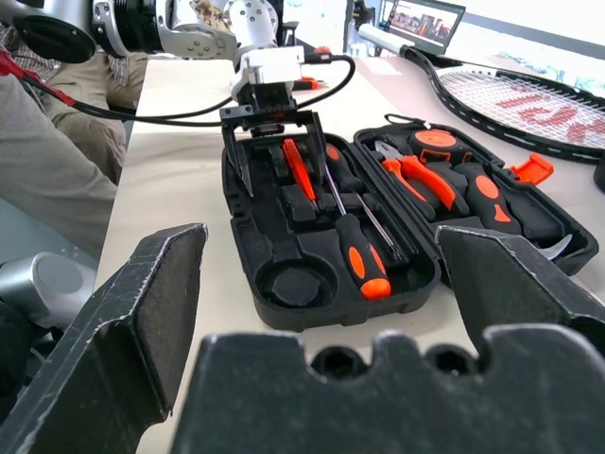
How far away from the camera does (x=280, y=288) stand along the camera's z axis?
0.855 feet

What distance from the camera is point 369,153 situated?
387 mm

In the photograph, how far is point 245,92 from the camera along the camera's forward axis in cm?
35.1

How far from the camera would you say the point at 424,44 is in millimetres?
1020

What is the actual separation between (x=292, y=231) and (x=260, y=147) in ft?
0.421

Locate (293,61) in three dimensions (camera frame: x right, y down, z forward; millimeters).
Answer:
(-5, -138, 315)

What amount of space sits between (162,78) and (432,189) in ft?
1.637

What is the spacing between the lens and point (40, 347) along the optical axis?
40.5 centimetres

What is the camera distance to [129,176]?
1.270ft

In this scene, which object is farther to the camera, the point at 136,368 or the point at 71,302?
the point at 71,302

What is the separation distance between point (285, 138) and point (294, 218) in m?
0.127

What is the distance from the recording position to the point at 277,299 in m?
0.254

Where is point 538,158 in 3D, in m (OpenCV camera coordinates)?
(0.244, -0.068, 0.379)

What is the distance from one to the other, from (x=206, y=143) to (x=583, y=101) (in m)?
0.616

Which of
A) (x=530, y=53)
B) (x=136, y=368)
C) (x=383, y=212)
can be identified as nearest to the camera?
(x=136, y=368)

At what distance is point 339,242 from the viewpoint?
0.294 meters

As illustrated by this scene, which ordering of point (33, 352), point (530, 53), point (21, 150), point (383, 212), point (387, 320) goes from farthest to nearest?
point (530, 53)
point (21, 150)
point (33, 352)
point (383, 212)
point (387, 320)

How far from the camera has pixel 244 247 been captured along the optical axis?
11.06 inches

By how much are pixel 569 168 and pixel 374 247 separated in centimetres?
32.6

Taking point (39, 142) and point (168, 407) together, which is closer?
point (168, 407)

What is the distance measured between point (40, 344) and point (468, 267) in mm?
471

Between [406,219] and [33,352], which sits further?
[33,352]

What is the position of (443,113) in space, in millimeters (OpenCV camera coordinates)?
(220, -170, 568)
